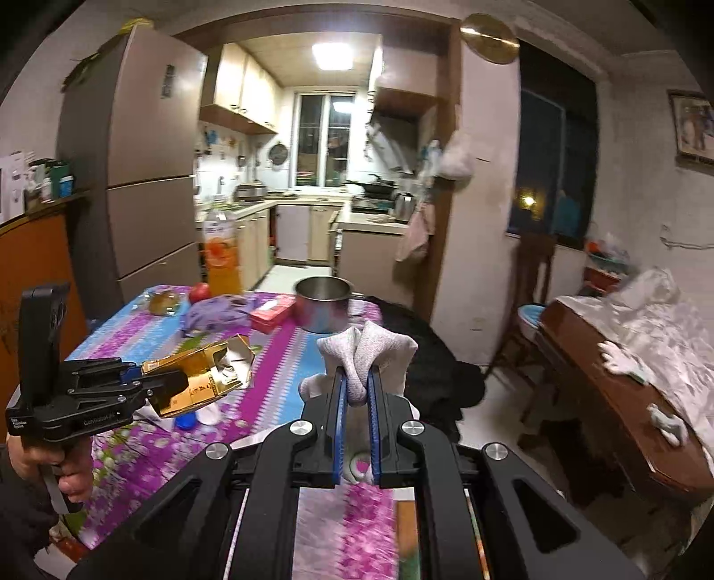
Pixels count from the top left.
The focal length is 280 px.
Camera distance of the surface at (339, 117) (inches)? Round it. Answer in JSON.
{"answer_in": 118}
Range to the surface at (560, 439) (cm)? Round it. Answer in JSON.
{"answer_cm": 88}
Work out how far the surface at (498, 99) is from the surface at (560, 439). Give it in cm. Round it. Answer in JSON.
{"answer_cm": 173}
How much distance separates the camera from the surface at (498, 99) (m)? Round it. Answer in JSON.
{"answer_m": 1.01}
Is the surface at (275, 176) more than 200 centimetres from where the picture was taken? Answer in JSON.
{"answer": true}
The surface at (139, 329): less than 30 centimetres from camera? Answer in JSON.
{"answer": false}
